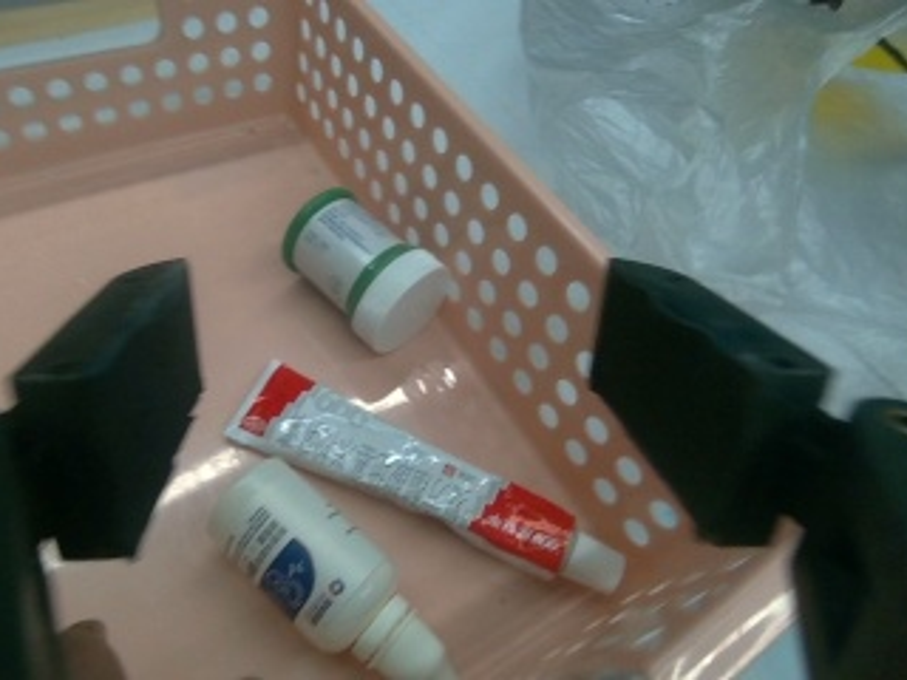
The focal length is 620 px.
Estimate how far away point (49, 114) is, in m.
0.259
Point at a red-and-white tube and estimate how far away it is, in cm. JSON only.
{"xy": [296, 420], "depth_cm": 20.9}
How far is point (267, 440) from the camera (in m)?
0.208
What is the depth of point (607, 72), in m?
0.365
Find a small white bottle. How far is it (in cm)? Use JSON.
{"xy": [310, 559], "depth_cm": 16.4}
